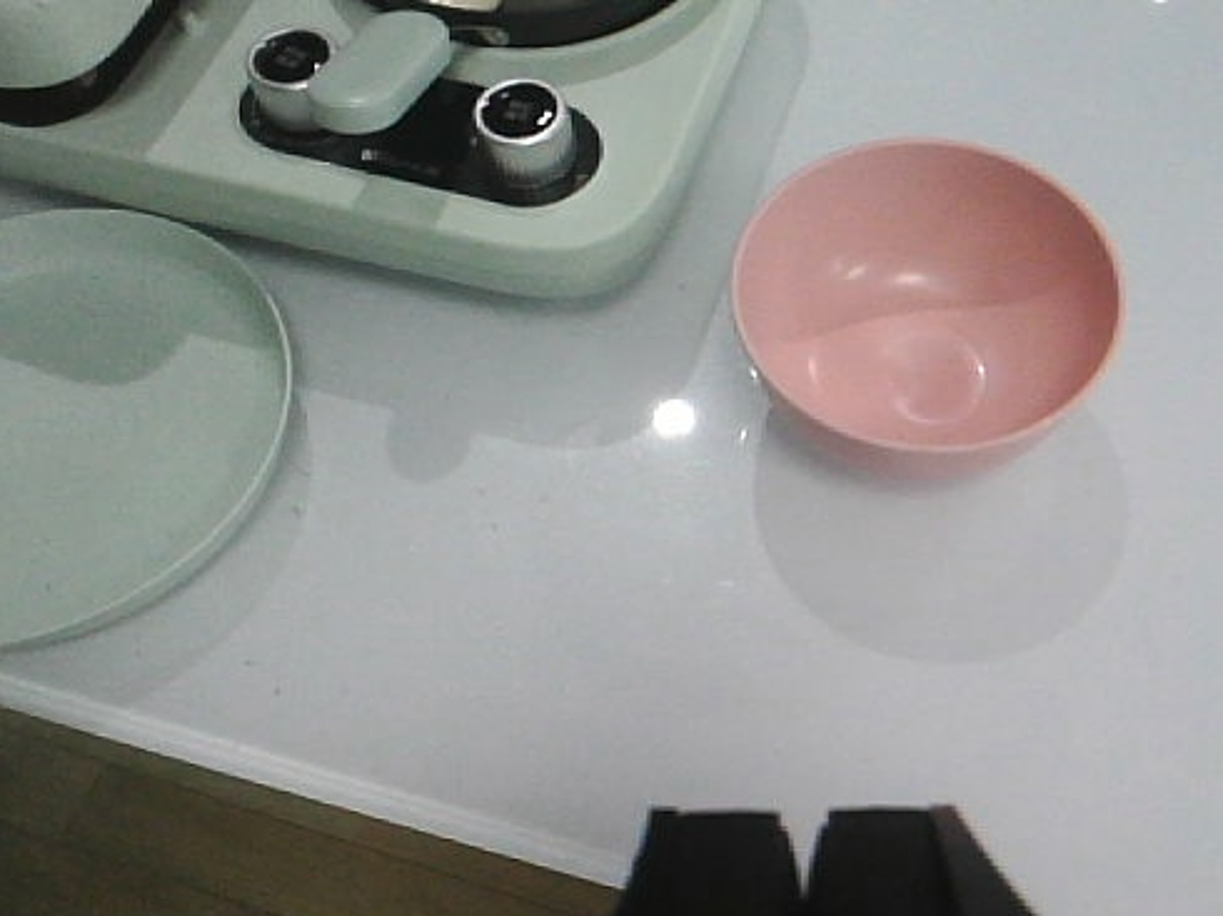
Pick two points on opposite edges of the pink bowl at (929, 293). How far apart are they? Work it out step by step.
True size ≈ 13.1 cm
Opposite edges: (735, 278), (1120, 316)
Apparent size = √((1120 − 735)² + (316 − 278)²) = 387 px
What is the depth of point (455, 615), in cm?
42.8
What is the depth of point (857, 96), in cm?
53.8
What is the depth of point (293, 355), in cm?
44.8
